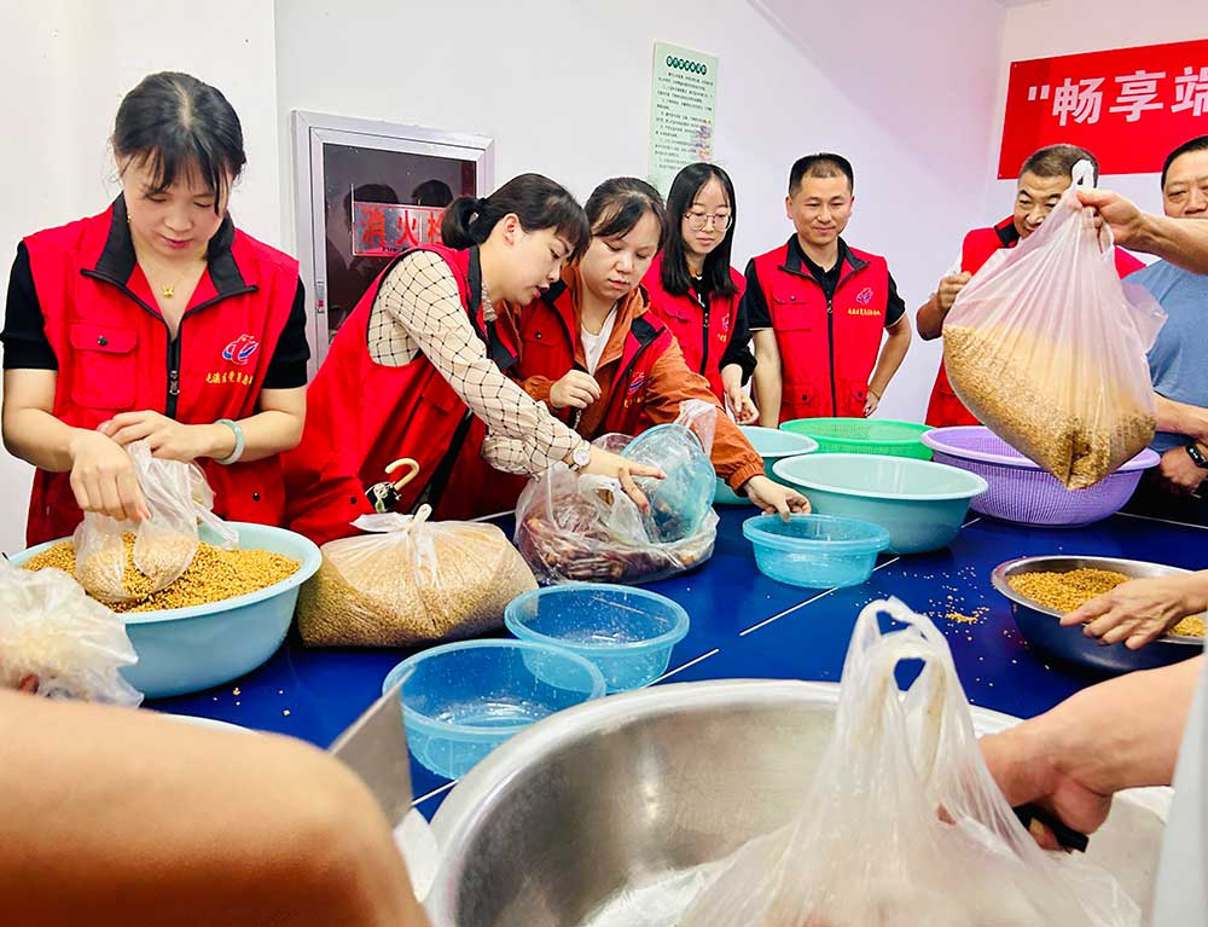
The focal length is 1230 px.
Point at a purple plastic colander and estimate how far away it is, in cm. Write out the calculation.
Position in the image: (1032, 481)
Edge pixels: (923, 442), (1124, 503)
Apparent size = √((1124 − 923)² + (503 − 442)²) = 210 px
True size ≈ 40.0 cm
Depth = focal length × true size / apparent size = 1230 × 40.0 / 210 = 234.3 cm
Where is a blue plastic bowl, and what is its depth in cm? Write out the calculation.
Position in the image: (215, 624)
Edge pixels: (123, 670), (317, 568)
Apparent size = √((317 − 123)² + (670 − 568)²) = 219 px
True size ≈ 27.3 cm
Depth = focal length × true size / apparent size = 1230 × 27.3 / 219 = 153.3 cm
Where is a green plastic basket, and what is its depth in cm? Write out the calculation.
Position in the image: (864, 436)
Edge pixels: (780, 427), (930, 448)
Apparent size = √((930 − 780)² + (448 − 427)²) = 151 px
True size ≈ 34.6 cm
Depth = focal length × true size / apparent size = 1230 × 34.6 / 151 = 281.8 cm
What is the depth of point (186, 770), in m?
0.824
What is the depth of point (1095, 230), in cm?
188.3
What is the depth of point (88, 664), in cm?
132.9
